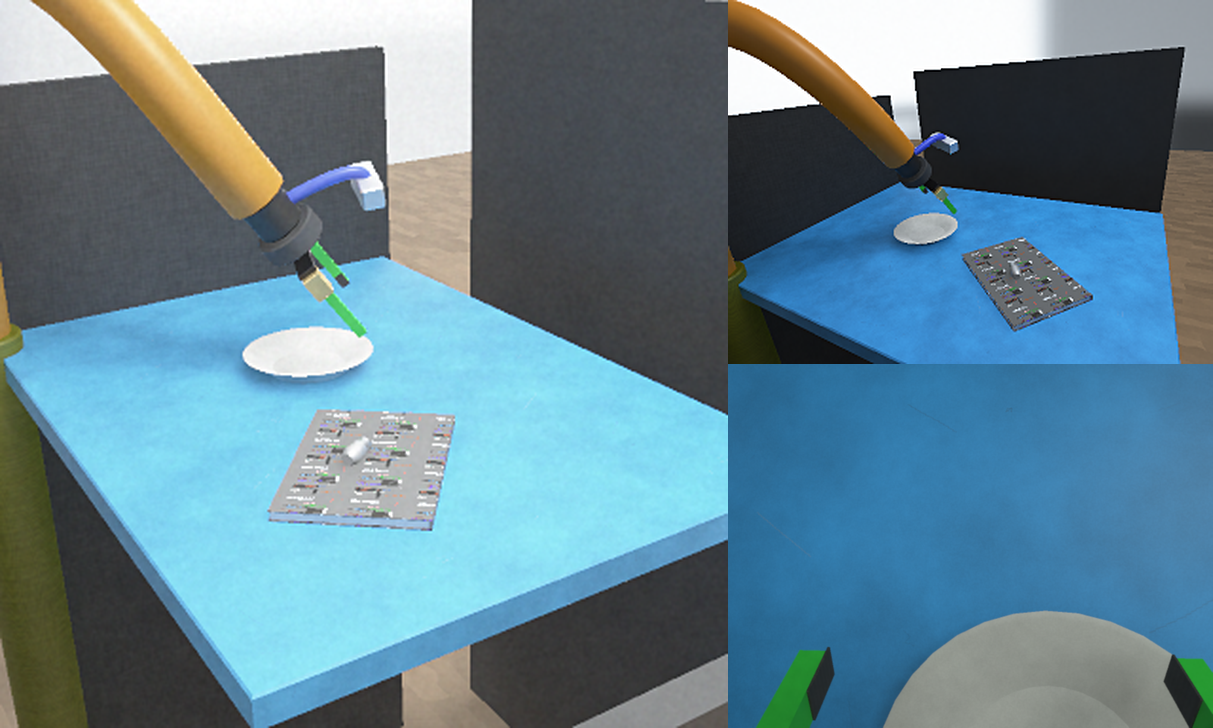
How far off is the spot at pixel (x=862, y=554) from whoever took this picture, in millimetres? Estimated at 199mm.
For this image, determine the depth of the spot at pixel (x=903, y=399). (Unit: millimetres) I'd say 207mm.
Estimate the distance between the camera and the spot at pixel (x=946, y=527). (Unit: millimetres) It's roughly 193mm from the lens.
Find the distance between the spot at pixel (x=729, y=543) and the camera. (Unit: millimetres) Maybe 215mm.
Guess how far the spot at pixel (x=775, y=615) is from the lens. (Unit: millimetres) That's 204mm.
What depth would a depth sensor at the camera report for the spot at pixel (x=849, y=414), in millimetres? I'd say 212mm.
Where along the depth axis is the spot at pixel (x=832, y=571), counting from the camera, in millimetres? Estimated at 201mm.
